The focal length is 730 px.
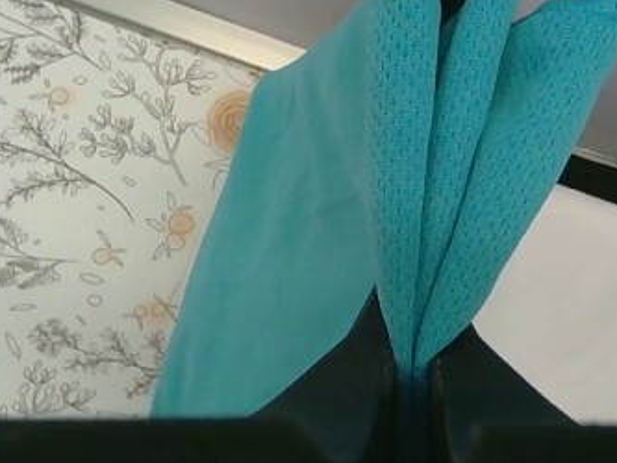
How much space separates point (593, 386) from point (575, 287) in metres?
0.049

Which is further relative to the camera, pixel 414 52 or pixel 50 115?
pixel 50 115

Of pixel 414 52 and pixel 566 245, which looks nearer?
pixel 414 52

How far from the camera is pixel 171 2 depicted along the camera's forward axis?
0.437 m

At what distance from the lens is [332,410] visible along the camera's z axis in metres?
0.083

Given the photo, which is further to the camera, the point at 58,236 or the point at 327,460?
the point at 58,236

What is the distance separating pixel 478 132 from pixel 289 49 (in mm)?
357

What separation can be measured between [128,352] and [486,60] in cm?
32.3

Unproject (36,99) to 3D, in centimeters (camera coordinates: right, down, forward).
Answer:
(-14.2, -7.1, 40.8)

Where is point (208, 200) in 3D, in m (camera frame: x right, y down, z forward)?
(-0.053, -0.017, 0.408)

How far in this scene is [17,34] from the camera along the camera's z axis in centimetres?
41.3

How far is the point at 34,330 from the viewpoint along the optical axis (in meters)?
0.386

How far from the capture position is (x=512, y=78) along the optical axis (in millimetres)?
99

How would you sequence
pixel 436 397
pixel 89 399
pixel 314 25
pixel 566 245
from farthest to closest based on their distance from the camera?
1. pixel 314 25
2. pixel 89 399
3. pixel 566 245
4. pixel 436 397

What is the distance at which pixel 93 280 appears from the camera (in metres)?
0.393

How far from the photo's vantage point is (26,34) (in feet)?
1.356

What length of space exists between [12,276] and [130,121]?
0.099 meters

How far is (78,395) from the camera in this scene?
382mm

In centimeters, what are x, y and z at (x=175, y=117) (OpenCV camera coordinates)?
(-7.2, -6.3, 41.4)

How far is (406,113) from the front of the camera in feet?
0.318

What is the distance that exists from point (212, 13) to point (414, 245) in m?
0.376

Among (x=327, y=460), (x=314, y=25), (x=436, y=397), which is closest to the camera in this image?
(x=327, y=460)

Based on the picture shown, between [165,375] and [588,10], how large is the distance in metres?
0.293
